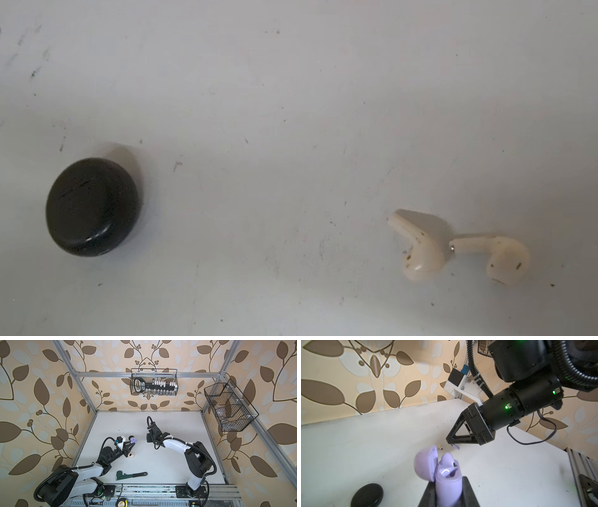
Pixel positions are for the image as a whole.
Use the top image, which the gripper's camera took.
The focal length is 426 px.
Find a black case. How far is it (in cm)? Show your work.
Location: (93, 207)
Edge pixels: (51, 186), (133, 228)
Size in pixels = sqrt((133 - 51)**2 + (228 - 186)**2) = 92 px
Physical size ~ 4.9 cm
Distance from the camera = focal length * physical size / size in pixels = 426 * 4.9 / 92 = 22.7 cm
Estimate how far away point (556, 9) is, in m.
0.202
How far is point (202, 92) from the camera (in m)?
0.240
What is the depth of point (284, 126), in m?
0.223
